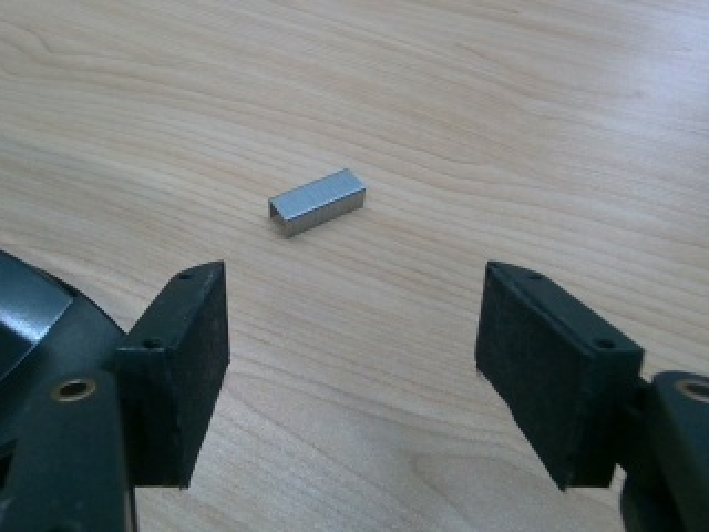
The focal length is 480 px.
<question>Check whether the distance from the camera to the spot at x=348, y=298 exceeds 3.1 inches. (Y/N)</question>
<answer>Y</answer>
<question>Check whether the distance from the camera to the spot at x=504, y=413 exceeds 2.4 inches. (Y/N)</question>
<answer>Y</answer>
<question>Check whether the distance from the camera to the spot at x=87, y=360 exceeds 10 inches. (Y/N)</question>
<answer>N</answer>
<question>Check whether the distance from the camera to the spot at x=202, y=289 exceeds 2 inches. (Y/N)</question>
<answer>Y</answer>
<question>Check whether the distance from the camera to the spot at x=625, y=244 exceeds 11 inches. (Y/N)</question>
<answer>N</answer>
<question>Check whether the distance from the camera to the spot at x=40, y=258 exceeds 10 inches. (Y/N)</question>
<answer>N</answer>
